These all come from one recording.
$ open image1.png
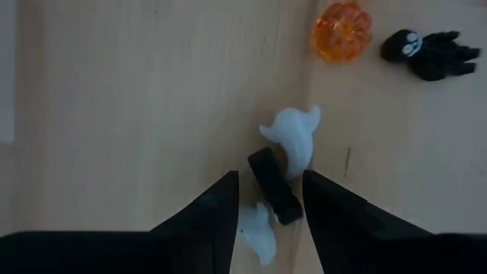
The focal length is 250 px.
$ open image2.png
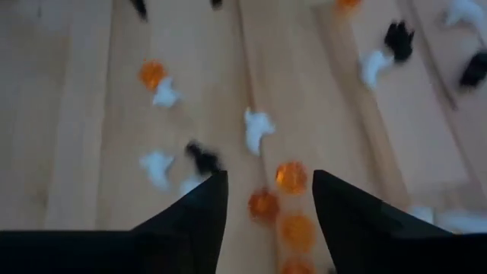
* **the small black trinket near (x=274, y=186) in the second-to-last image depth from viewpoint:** 10.4 cm
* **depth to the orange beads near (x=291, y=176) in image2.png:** 17.2 cm
